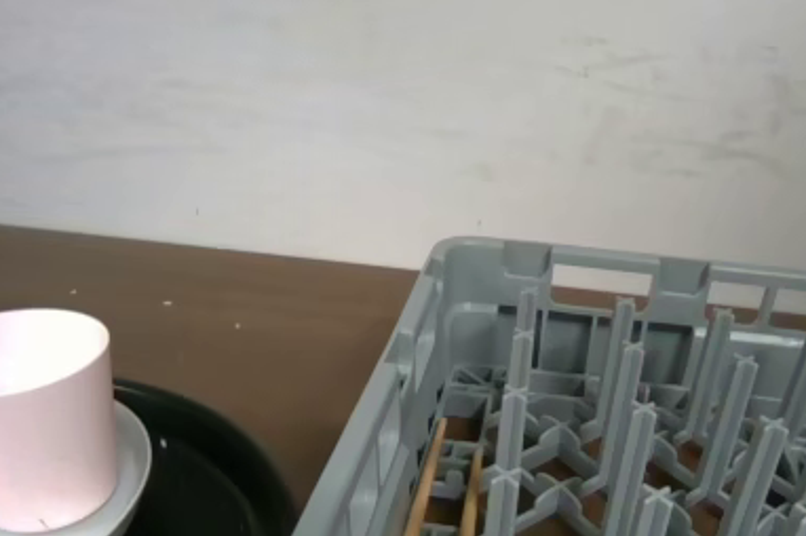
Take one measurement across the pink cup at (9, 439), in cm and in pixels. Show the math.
Real span ≈ 10.0 cm
Opposite edges: (1, 314), (15, 531)
Span in pixels = √((15 - 1)² + (531 - 314)²) = 217 px
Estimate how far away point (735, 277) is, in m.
0.416
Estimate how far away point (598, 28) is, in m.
0.521
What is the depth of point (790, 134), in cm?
53.9
